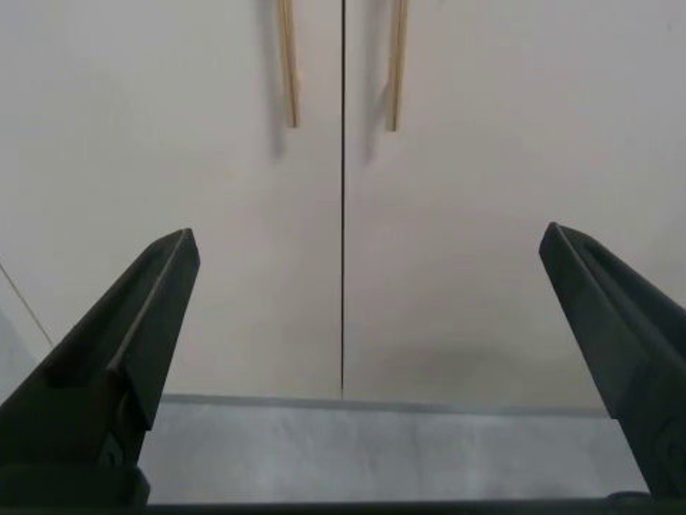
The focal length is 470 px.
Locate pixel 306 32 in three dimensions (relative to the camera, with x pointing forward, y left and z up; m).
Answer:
(0.351, 0.027, 0.169)

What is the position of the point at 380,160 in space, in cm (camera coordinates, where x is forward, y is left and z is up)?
(42.7, -3.5, 8.8)

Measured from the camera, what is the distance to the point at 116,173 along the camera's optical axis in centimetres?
44.4

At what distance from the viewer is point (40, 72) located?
376 millimetres

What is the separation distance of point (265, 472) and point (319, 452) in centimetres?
9.4

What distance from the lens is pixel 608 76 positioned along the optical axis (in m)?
0.366

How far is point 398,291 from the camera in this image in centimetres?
54.6

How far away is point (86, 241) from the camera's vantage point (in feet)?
1.654

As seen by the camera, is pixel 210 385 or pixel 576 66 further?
pixel 210 385

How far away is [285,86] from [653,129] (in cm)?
31.2

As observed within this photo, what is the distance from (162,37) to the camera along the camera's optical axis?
1.168 ft

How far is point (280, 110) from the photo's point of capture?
39.5 centimetres

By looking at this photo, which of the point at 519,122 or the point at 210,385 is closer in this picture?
the point at 519,122

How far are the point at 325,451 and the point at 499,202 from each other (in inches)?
21.07

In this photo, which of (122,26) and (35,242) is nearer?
(122,26)

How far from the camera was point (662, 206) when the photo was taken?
450 millimetres

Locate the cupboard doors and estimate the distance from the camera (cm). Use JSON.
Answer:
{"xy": [526, 186], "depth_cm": 44.0}

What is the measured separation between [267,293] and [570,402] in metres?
0.498
